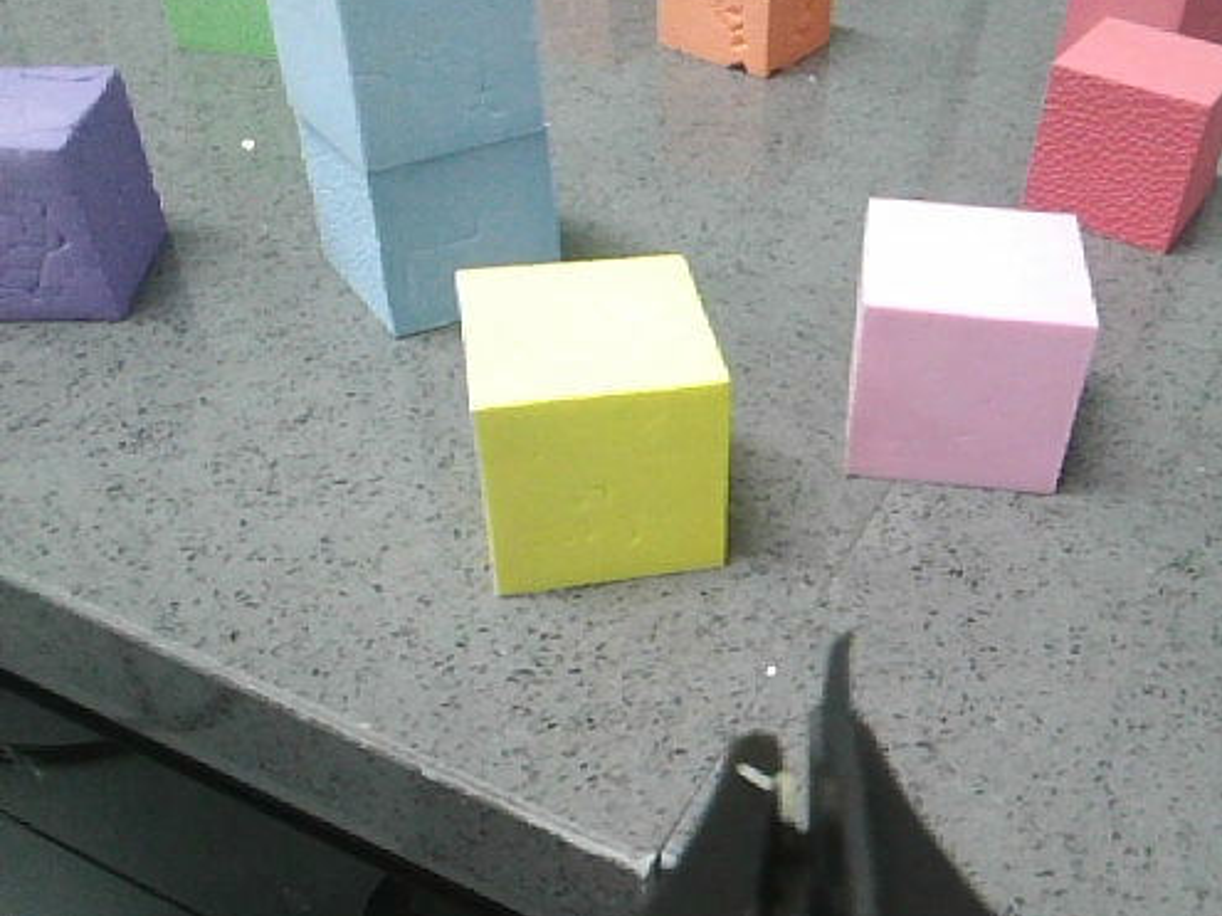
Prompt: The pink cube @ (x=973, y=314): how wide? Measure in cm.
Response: 6.3

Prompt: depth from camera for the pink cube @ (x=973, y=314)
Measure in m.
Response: 0.320

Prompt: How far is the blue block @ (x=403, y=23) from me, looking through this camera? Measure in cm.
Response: 33.8

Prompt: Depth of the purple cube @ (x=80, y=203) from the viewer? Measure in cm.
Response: 37.0

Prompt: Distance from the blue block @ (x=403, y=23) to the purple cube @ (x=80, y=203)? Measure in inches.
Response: 4.7

